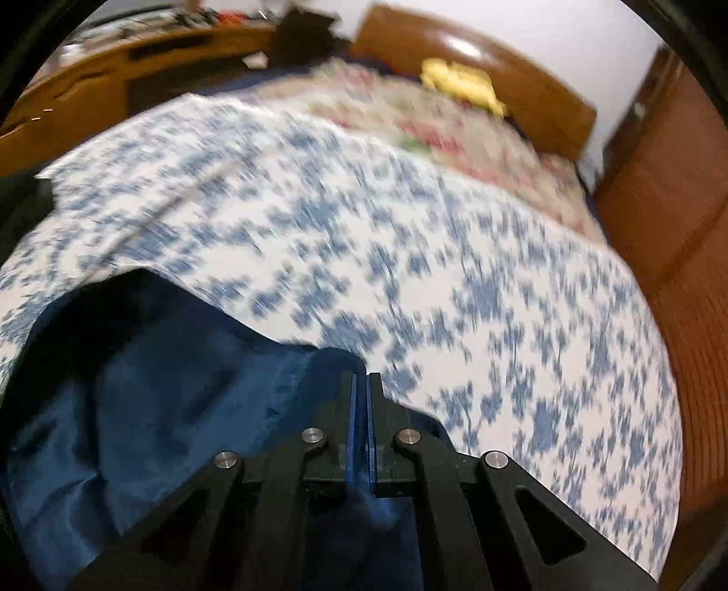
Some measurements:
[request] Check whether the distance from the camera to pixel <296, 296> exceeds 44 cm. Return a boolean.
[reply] False
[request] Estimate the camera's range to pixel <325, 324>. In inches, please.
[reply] It's roughly 10 in from the lens.
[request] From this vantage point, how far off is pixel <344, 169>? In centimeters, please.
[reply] 40 cm or so.
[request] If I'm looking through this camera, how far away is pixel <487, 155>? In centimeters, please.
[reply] I'd estimate 74 cm.
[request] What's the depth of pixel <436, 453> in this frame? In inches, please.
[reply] Roughly 3 in.
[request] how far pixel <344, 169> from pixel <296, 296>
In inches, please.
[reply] Roughly 10 in in a straight line.
